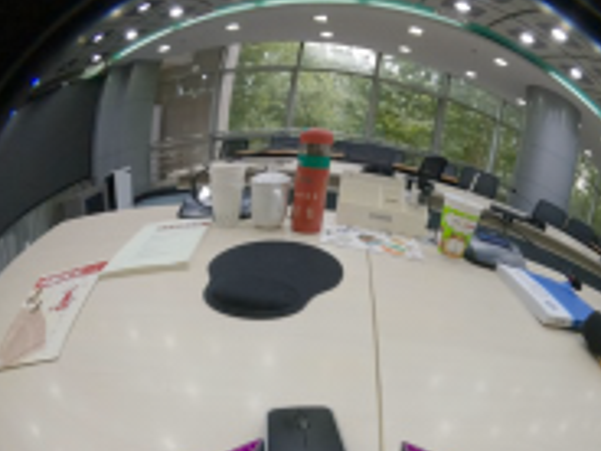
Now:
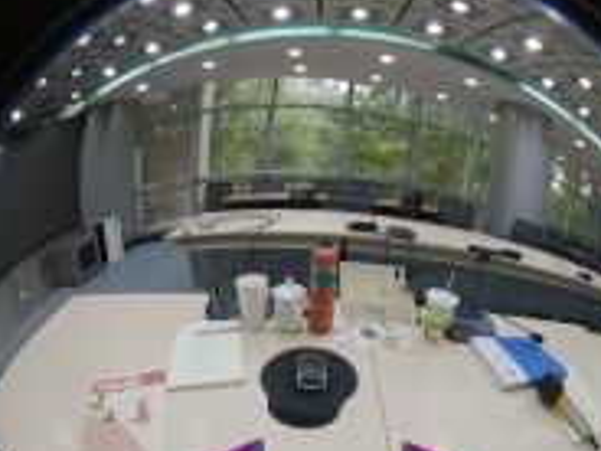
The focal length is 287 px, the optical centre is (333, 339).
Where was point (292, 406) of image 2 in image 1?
[239, 290]
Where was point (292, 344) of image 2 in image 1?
[265, 237]
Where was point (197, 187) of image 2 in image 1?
[214, 144]
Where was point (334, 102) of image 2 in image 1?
[361, 70]
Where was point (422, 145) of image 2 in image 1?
[449, 125]
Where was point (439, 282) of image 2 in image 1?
hidden
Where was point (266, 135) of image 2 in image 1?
[289, 98]
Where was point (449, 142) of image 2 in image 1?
[476, 125]
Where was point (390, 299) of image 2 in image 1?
[398, 207]
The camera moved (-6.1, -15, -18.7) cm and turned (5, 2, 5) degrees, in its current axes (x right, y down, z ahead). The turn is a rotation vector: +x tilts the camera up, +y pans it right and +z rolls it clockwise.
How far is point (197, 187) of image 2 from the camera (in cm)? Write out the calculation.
In image 1: (214, 144)
Lens distortion: too large to triangulate
Depth: about 437.0 cm
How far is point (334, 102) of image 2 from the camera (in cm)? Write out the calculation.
In image 1: (361, 70)
Lens distortion: too large to triangulate
Depth: about 382.6 cm
